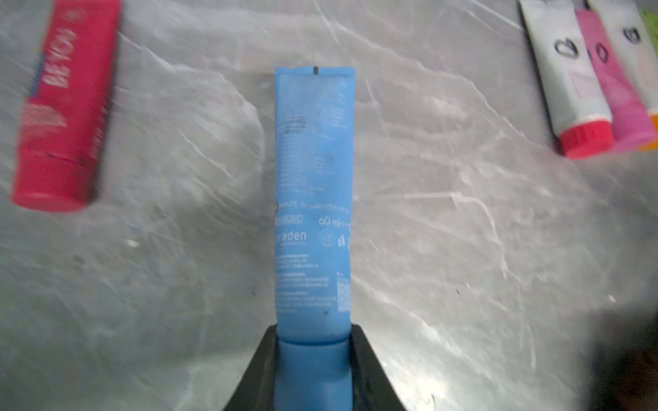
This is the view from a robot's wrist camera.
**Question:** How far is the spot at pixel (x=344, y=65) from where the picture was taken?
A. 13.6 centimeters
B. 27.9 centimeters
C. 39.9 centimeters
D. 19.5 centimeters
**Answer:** D

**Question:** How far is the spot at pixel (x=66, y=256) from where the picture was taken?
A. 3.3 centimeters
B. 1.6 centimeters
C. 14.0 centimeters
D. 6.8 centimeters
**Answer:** C

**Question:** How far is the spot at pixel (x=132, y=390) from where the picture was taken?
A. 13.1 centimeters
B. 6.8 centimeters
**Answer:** A

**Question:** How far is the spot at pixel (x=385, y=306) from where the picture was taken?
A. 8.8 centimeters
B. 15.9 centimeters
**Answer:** B

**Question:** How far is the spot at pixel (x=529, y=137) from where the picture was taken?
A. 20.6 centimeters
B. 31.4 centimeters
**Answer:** A

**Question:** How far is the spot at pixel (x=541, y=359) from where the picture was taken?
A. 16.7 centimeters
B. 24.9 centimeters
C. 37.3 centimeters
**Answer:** A

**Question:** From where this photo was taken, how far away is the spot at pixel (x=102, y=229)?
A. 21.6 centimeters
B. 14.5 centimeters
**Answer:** B

